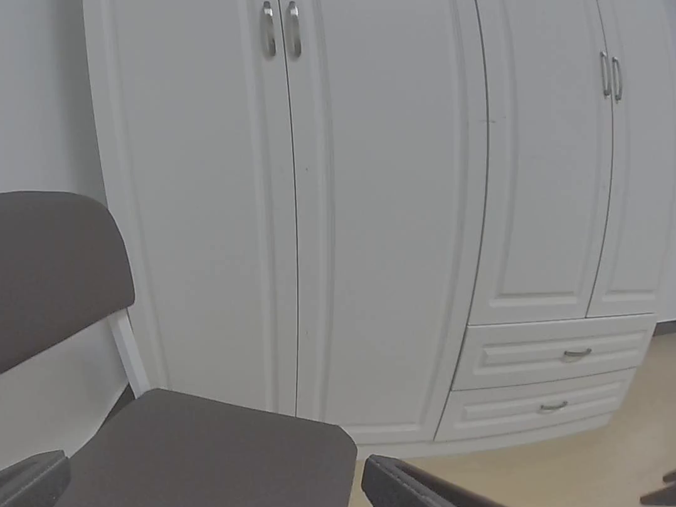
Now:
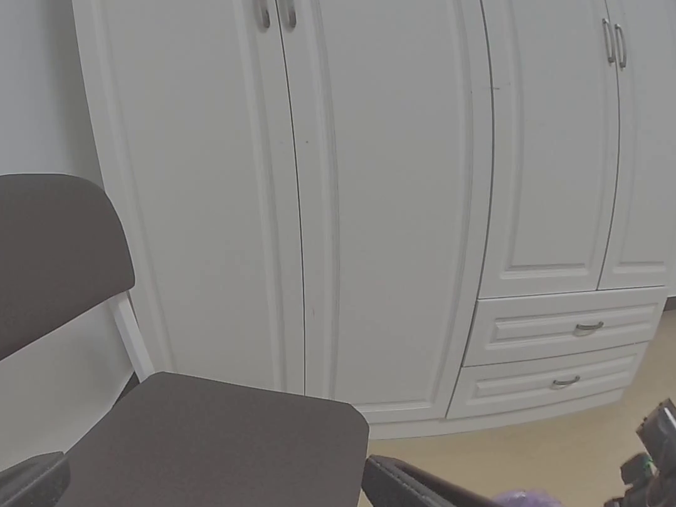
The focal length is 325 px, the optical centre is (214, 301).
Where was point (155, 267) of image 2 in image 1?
[153, 284]
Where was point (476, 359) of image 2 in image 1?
[464, 383]
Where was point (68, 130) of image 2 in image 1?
[73, 144]
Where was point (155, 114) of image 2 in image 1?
[160, 136]
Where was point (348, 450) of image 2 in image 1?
[336, 469]
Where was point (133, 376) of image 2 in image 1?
[127, 391]
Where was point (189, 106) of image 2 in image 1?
[194, 130]
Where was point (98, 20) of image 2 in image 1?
[109, 40]
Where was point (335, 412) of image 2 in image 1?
[324, 433]
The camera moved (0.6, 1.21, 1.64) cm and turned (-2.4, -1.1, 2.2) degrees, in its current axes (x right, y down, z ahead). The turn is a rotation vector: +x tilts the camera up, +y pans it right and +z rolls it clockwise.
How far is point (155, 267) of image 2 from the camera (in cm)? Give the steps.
In image 1: (153, 284)
Lens distortion: small
With the camera's turn undone = (153, 284) rotated by (2.4, 1.1, -2.2) degrees = (158, 273)
Shift in y = 273 − 267 = 6 px, too small to triangulate
Depth ≈ 71.3 cm
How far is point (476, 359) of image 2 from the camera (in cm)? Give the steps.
In image 1: (464, 383)
Lens distortion: too large to triangulate
Depth ≈ 66.0 cm
